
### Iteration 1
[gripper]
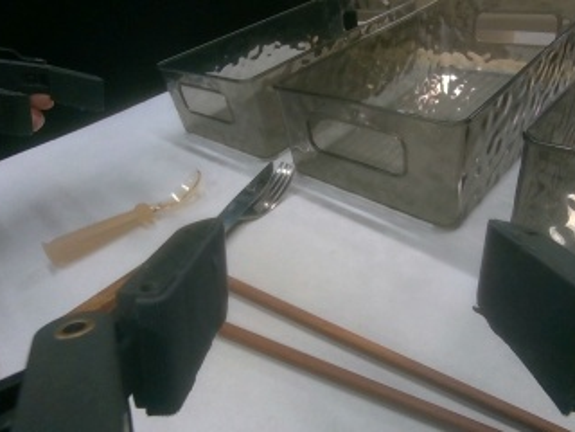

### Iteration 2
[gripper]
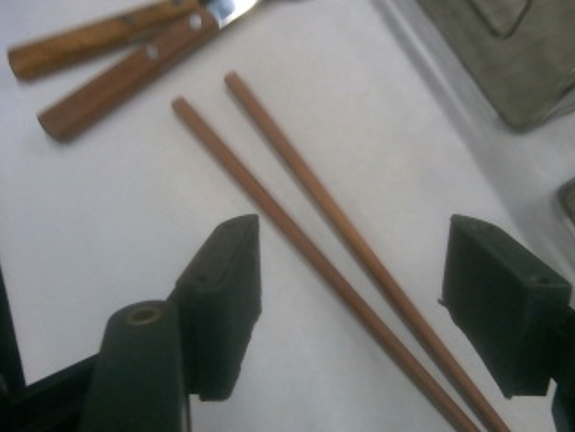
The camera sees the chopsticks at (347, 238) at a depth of 0.175 metres.
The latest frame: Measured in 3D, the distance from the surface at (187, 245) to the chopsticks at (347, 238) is 0.072 metres.
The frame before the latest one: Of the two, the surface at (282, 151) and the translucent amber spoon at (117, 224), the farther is the surface at (282, 151).
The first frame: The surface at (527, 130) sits 0.177 metres from the camera.
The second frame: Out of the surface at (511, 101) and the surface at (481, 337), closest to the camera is the surface at (481, 337).
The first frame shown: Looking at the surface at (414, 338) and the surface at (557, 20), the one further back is the surface at (557, 20).
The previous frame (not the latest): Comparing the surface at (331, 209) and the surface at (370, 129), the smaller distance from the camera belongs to the surface at (370, 129).
